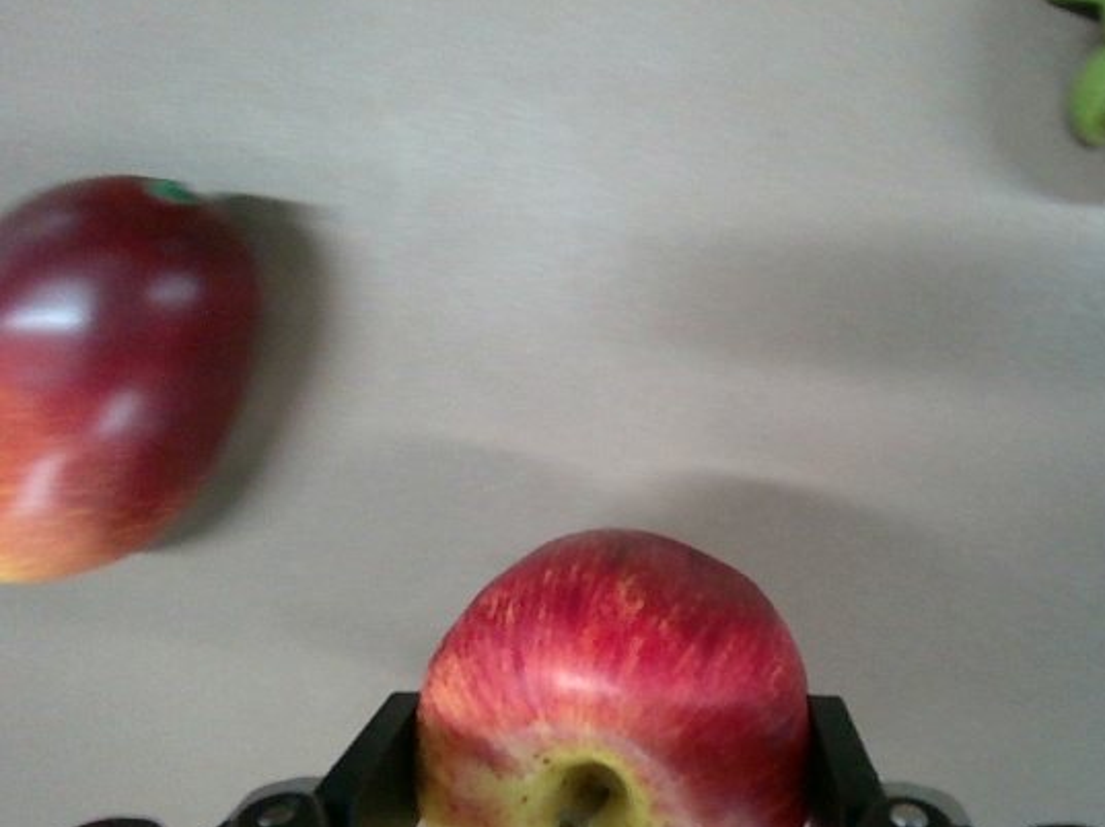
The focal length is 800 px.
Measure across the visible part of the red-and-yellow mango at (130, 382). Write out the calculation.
Real size ≈ 9.5 cm
Edge pixels: (130, 177), (130, 552)
Apparent size = 552 - 177 = 375 px
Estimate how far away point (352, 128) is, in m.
0.206
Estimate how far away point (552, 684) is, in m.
0.123
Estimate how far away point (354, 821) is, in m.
0.121
